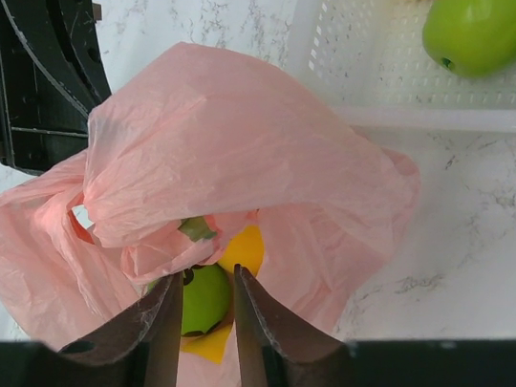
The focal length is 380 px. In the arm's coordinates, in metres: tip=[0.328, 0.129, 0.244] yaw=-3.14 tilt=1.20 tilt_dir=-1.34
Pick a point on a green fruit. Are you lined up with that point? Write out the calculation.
Green fruit: pixel (472, 29)
Going straight down, the gripper lands at: (207, 275)
Offset right in the image ≈ 0.128 m
Offset up in the image ≈ 0.181 m
Image right, in the arm's axes = (cos(yaw), sin(yaw)) = (cos(-3.14), sin(-3.14)) = (-1.000, -0.002)
Image up, in the arm's axes = (-sin(yaw), cos(yaw)) = (0.002, -1.000)
Move = offset right × image right + offset up × image up = 0.128 × (-1.000, -0.002) + 0.181 × (0.002, -1.000) = (-0.128, -0.181) m
Goal = tip + move = (0.328, 0.129) + (-0.128, -0.181) = (0.200, -0.052) m
Distance to move = √((-0.128)² + (-0.181)²) = 0.222 m
Lined up (within 0.02 m)? 0.222 ≥ 0.02, so no
